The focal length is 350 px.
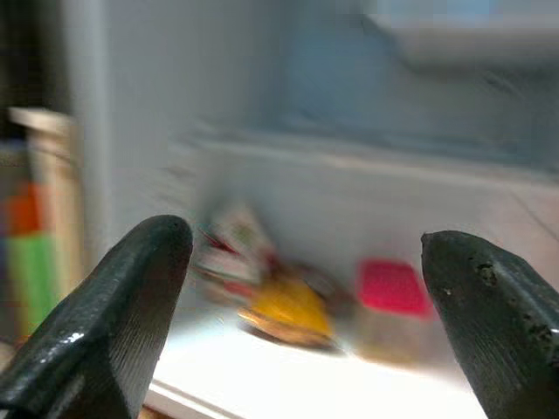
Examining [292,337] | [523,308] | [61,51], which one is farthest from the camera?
[292,337]

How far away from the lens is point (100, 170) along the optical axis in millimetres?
245

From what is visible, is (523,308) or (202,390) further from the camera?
(202,390)

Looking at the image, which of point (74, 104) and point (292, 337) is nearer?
point (74, 104)

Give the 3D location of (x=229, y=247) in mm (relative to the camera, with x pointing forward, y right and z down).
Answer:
(370, -52, 44)

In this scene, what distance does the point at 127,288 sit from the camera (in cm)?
6.5

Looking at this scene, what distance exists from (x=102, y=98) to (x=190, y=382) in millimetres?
228

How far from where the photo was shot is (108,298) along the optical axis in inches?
2.43

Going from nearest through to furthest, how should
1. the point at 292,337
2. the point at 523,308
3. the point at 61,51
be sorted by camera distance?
the point at 523,308, the point at 61,51, the point at 292,337

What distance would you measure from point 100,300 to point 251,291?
302mm

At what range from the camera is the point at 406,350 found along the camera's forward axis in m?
0.33

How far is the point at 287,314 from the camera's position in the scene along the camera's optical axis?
334mm

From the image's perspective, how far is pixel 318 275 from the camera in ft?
1.33

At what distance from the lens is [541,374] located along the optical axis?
5.9cm

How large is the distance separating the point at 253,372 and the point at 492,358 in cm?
26.4

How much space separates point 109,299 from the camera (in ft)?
0.20

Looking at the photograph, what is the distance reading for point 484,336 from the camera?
73 mm

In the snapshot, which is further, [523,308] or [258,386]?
[258,386]

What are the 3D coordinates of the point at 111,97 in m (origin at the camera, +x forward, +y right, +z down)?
(0.239, -0.114, -0.074)

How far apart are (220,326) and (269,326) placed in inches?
1.98

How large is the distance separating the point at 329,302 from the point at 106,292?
331mm

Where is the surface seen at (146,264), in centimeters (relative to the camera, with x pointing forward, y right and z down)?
(7.2, -2.7, 1.2)

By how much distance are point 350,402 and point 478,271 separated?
25.2 cm
